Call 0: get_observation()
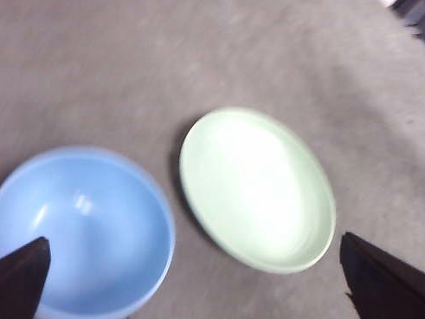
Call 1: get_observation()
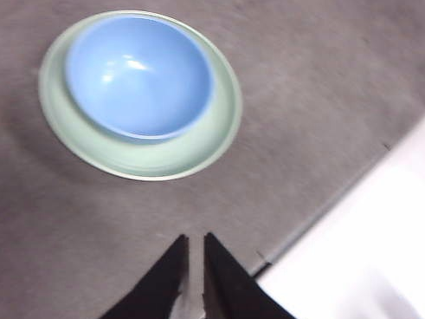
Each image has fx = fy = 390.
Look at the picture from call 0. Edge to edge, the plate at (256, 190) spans 199 mm.
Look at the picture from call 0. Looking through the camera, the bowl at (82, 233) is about 338 mm away.
